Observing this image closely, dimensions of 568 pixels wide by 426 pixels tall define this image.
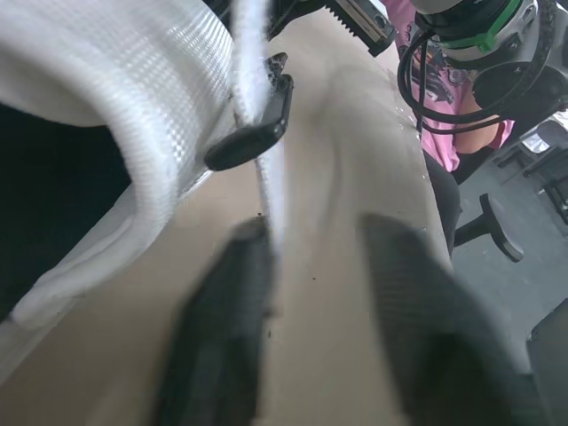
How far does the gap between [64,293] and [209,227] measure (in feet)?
0.210

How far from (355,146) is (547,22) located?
0.497ft

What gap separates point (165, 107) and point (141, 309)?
0.210ft

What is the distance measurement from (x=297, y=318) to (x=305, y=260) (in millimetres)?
28

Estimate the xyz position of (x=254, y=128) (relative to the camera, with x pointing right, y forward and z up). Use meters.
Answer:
(-0.006, 0.068, 0.016)

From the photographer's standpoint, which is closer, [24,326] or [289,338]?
[24,326]

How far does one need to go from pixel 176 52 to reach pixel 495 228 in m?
1.059

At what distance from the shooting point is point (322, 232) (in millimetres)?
171

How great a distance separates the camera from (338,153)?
22.7cm

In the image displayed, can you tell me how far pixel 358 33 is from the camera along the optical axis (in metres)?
0.164

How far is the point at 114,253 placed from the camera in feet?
0.216

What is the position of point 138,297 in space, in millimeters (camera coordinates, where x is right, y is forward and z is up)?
(-43, 103, -26)

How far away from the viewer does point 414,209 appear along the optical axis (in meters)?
0.245

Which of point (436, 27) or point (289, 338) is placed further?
point (436, 27)

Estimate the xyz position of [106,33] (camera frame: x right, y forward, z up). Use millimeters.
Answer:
(-31, 61, 31)

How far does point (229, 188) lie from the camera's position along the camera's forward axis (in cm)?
15.1

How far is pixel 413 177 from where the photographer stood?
0.276m

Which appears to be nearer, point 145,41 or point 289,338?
point 145,41

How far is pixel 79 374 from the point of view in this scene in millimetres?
84

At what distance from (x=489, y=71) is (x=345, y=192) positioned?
0.553 feet

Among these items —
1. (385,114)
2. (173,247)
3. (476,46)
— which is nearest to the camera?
(173,247)

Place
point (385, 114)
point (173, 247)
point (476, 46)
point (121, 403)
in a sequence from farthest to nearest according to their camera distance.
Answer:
1. point (385, 114)
2. point (476, 46)
3. point (173, 247)
4. point (121, 403)

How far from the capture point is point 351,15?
6.24 inches
